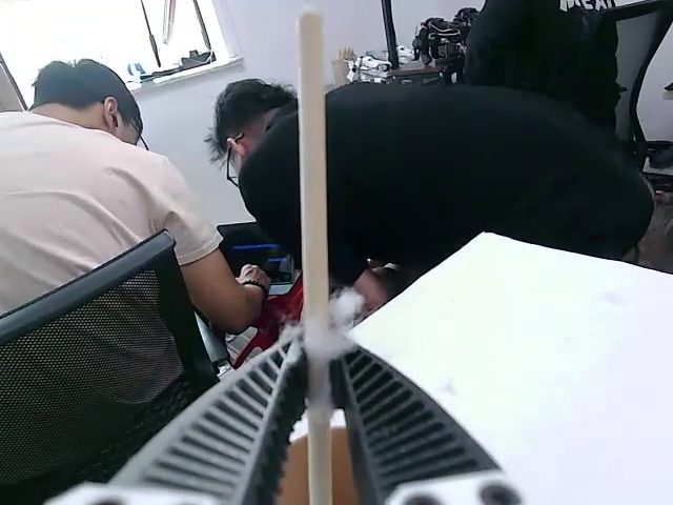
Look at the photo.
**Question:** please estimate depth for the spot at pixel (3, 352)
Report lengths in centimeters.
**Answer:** 48.3 cm

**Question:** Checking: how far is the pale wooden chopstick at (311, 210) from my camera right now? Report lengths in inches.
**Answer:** 4.8 in

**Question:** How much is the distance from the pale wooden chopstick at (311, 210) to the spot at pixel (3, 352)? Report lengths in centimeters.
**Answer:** 50.3 cm

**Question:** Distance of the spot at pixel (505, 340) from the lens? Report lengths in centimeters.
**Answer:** 52.9 cm

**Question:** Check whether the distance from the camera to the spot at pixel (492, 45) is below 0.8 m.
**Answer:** No

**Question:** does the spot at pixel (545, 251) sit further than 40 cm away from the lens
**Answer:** Yes

